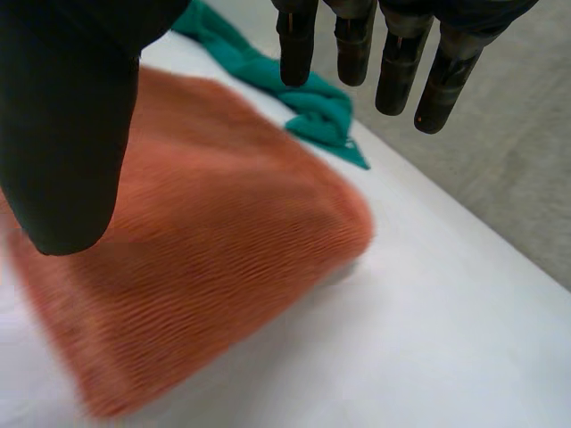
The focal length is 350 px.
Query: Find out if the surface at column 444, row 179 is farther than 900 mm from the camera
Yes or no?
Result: no
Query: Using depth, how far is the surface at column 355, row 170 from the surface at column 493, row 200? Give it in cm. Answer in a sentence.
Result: The actual distance between the surface at column 355, row 170 and the surface at column 493, row 200 is close to 30.4 cm.
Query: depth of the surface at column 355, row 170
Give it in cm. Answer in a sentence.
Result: Measured from the camera, the surface at column 355, row 170 is 47.1 cm away.
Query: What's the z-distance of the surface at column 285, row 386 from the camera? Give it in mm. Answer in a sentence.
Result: The surface at column 285, row 386 sits 167 mm from the camera.
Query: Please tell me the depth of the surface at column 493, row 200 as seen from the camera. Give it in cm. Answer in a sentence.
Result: Looking through the camera, the surface at column 493, row 200 is about 60.7 cm away.
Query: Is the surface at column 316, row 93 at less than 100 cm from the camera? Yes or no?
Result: yes
